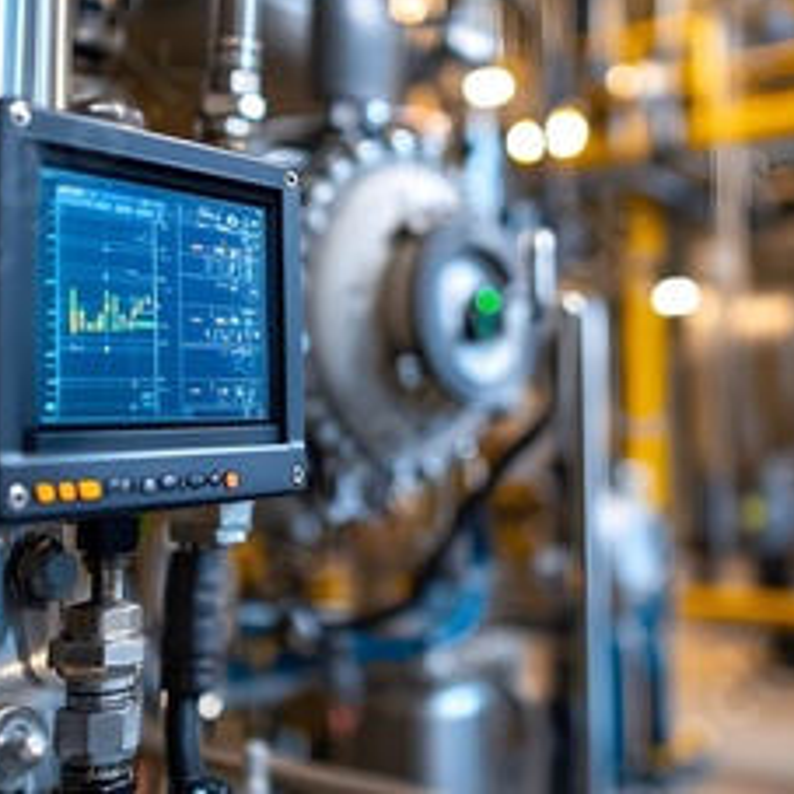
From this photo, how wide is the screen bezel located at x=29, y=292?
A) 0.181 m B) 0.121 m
A
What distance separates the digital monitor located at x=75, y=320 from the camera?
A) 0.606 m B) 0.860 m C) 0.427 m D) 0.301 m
B
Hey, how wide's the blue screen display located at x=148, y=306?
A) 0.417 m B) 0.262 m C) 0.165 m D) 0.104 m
C
